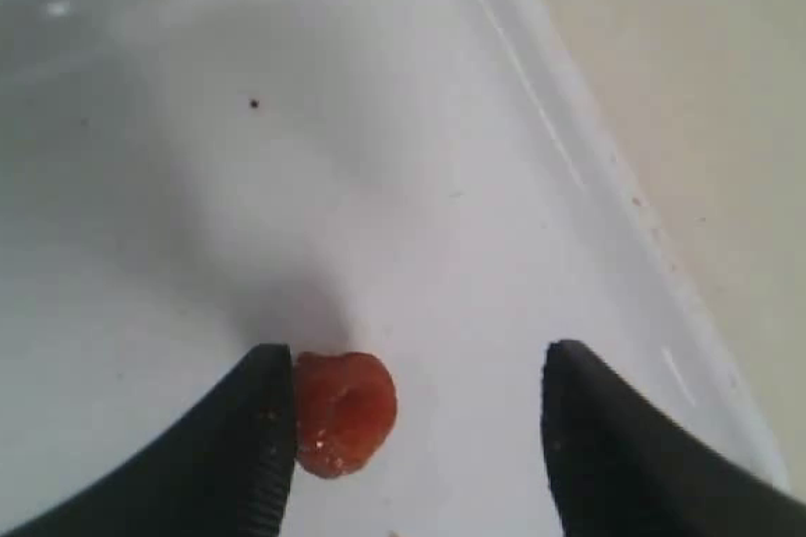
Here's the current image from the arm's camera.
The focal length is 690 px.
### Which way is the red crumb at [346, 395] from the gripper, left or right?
Left

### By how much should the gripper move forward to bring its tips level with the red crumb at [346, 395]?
13 millimetres

